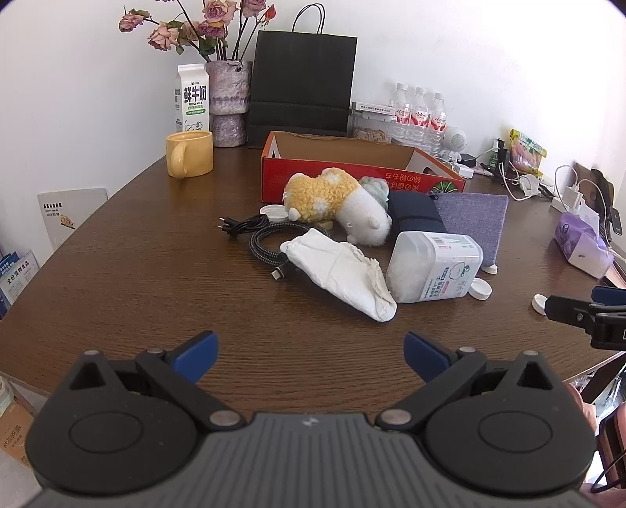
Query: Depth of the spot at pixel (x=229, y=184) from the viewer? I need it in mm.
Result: 490 mm.
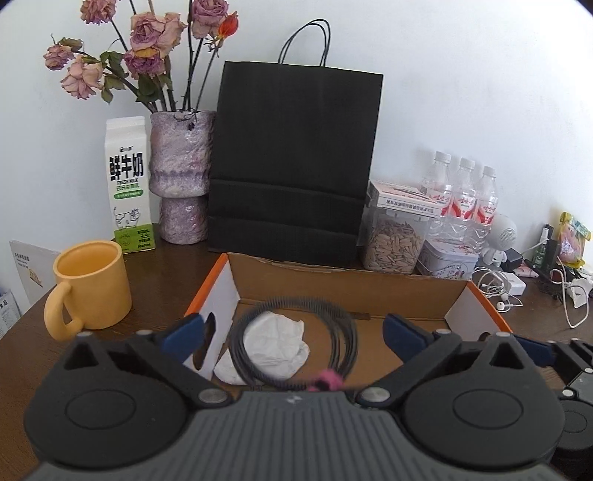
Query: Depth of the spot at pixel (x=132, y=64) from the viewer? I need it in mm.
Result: 275 mm.
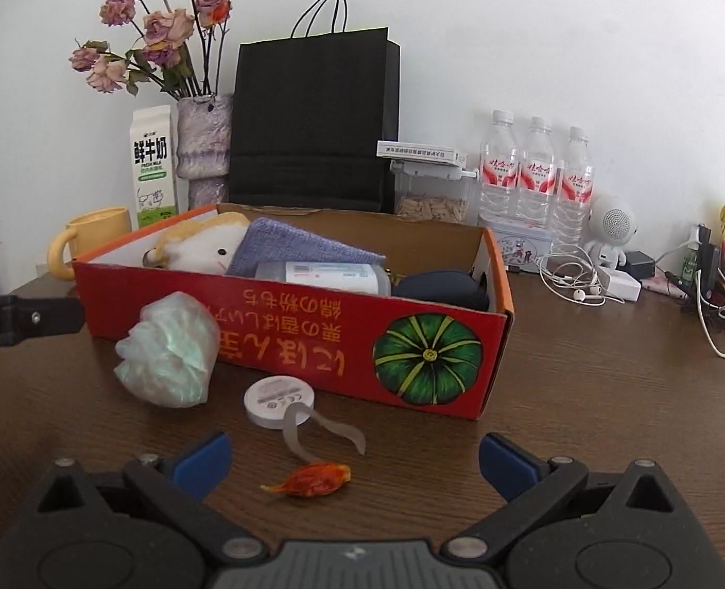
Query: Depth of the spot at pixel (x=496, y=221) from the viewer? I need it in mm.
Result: 494 mm.
